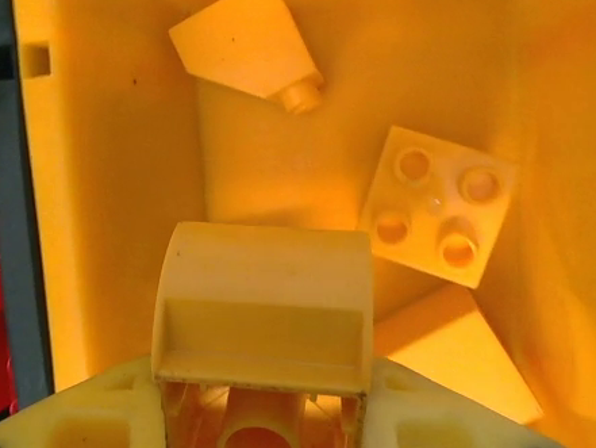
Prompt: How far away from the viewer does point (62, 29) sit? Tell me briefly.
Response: It's 10.0cm away.

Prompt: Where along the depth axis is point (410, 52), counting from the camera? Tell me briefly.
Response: The camera is 16.0cm from point (410, 52).

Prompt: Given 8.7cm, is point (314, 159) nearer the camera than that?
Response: no

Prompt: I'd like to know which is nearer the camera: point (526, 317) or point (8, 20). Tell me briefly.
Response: The closer one is point (8, 20).

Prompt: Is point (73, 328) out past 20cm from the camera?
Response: no

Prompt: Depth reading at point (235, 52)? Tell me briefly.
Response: It's roughly 13.9cm from the lens.

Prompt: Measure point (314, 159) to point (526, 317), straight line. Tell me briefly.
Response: Approximately 7.7cm.

